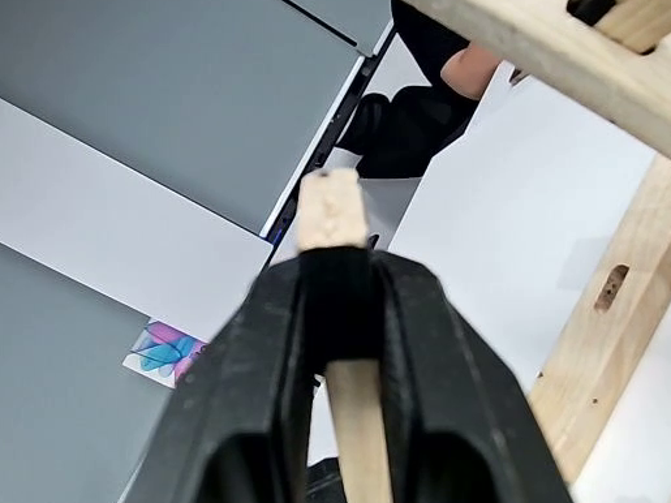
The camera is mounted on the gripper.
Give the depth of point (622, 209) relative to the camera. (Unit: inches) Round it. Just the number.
10
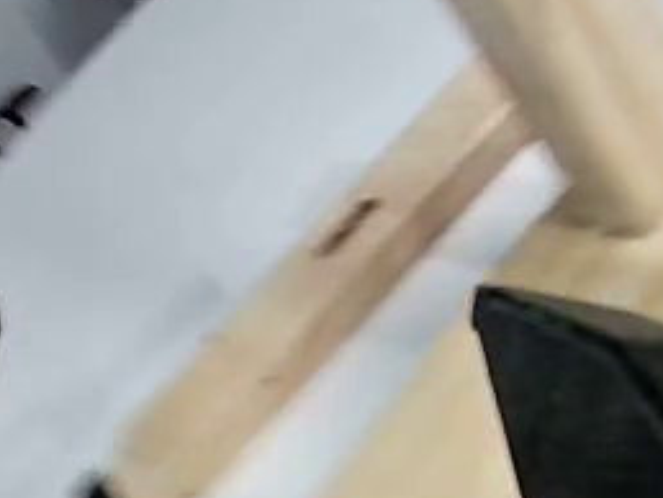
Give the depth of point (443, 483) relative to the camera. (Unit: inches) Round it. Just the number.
7
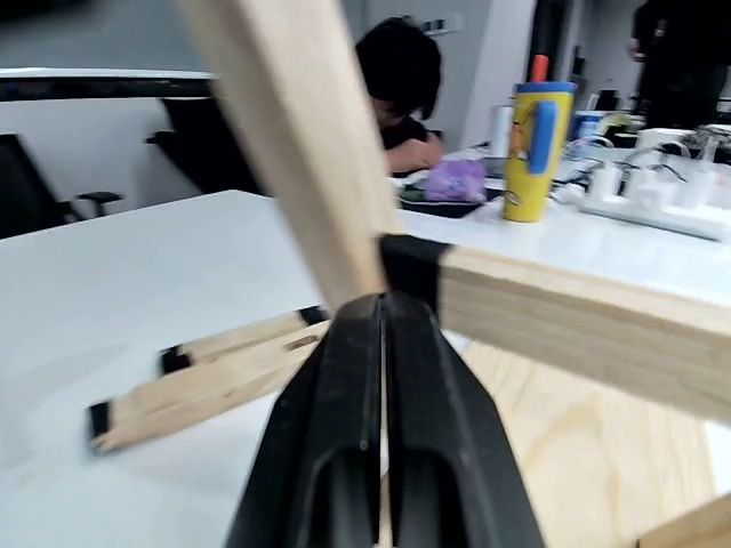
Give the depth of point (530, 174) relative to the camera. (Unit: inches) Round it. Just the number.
22
